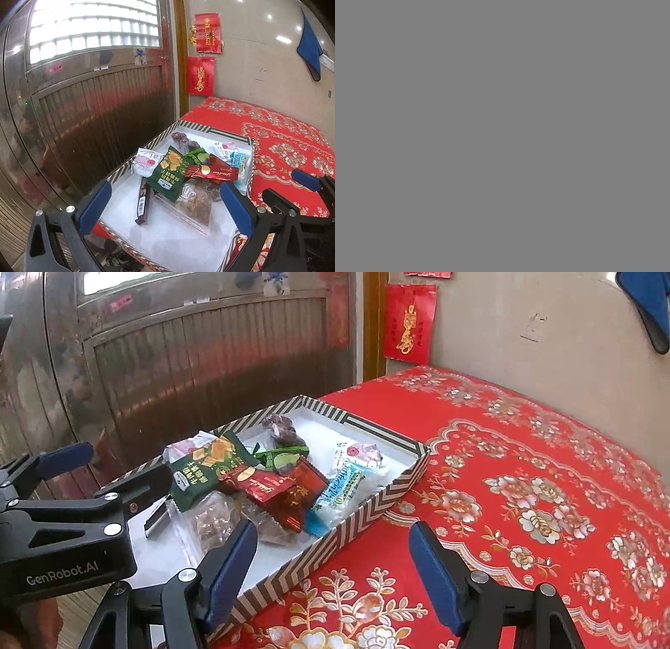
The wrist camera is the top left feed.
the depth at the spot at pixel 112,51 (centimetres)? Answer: Roughly 37.3 centimetres.
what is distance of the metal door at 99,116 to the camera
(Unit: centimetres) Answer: Maybe 42.3 centimetres.
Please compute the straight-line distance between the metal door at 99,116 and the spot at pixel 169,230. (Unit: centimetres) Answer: approx 42.3 centimetres
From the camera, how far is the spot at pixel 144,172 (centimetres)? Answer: The spot at pixel 144,172 sits about 20.4 centimetres away.
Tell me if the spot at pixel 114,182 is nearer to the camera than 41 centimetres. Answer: yes
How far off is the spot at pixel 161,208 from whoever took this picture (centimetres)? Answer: I'd estimate 19.0 centimetres.
